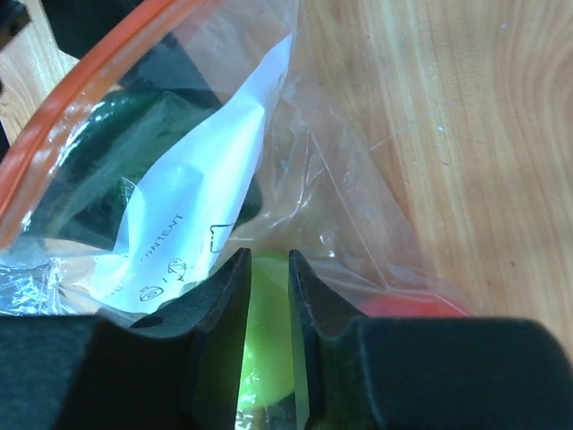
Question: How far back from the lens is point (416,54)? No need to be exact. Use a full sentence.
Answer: Relative to the camera, point (416,54) sits at a depth of 0.17 meters.

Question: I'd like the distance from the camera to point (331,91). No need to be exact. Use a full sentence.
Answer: Point (331,91) appears at a camera distance of 0.18 meters.

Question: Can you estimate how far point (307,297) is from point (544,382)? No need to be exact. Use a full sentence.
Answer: The distance separating point (544,382) and point (307,297) is roughly 0.07 meters.

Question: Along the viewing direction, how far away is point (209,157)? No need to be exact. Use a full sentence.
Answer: Point (209,157) lies at roughly 0.12 meters from the camera.

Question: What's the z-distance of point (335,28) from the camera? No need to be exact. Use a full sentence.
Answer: Point (335,28) has a depth from the camera of 0.18 meters.

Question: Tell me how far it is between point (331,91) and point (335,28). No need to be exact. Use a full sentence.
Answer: The vector from point (331,91) to point (335,28) has a length of 0.03 meters.

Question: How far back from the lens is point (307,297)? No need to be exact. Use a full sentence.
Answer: The camera sees point (307,297) at a depth of 0.10 meters.

